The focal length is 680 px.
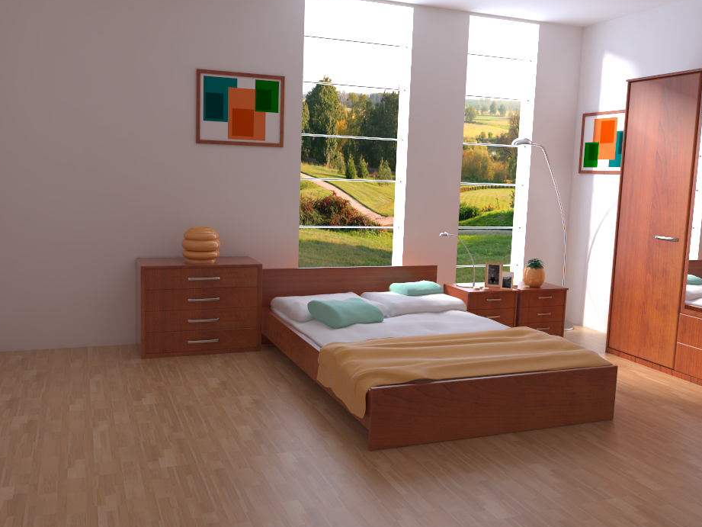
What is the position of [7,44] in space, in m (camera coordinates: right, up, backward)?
(-2.19, 1.40, -4.27)

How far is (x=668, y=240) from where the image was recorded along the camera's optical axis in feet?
14.9

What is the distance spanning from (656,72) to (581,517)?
3.84 meters

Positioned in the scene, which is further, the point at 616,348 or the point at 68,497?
the point at 616,348

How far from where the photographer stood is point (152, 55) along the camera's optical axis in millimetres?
4606

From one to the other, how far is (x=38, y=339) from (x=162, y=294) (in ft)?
3.11

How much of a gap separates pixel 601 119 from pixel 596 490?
12.4 feet

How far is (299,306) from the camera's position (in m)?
4.42

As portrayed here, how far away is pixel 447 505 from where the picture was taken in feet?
8.64

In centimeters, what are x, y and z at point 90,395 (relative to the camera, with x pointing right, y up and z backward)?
(-144, -73, -372)

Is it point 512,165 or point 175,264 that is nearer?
point 175,264

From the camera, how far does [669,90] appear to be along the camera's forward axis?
4.50 meters

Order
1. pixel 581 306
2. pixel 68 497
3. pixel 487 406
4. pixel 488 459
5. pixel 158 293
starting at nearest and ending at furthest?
pixel 68 497 → pixel 488 459 → pixel 487 406 → pixel 158 293 → pixel 581 306

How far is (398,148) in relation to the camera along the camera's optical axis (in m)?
5.57

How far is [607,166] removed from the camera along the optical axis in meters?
5.66

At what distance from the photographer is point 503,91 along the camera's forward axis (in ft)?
25.0

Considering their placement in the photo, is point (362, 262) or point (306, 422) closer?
point (306, 422)

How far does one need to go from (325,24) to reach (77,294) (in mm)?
4077

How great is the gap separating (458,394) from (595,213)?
318 cm

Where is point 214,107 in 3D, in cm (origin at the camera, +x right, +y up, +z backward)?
(-98, 112, -481)

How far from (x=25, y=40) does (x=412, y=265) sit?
123 inches

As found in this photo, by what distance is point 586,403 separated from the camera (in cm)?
357

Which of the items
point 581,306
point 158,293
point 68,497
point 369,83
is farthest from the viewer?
point 369,83
